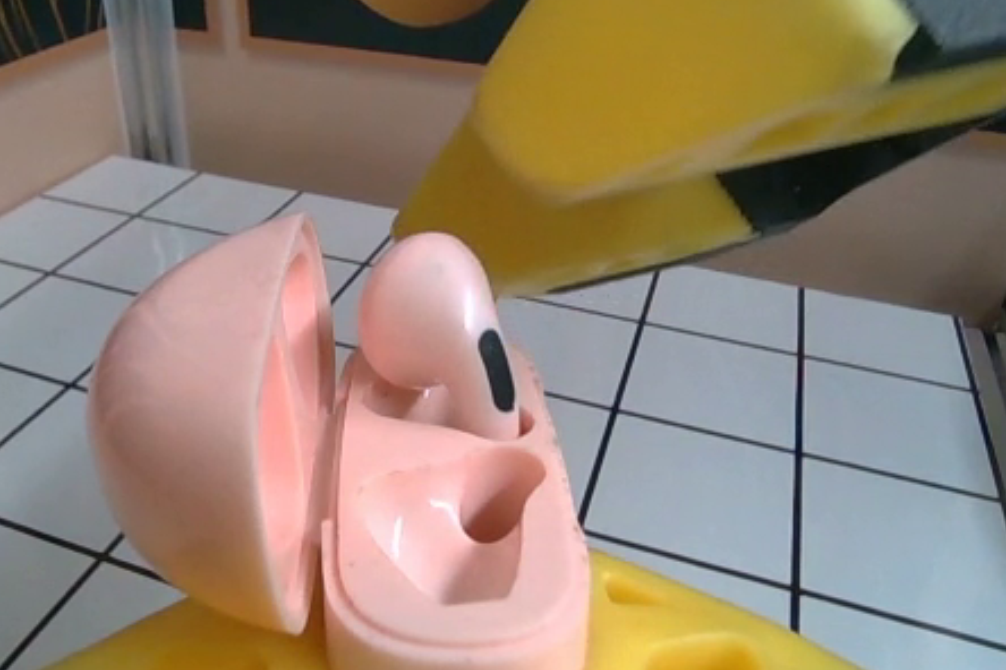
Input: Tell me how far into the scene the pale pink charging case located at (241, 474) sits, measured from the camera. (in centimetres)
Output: 6.7
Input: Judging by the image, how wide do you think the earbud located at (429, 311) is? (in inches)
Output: 0.5
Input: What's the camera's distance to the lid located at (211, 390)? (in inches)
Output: 2.7
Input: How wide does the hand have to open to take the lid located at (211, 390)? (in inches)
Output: 0.8
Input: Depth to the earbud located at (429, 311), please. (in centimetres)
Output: 8.3
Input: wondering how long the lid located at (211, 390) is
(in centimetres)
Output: 3.1
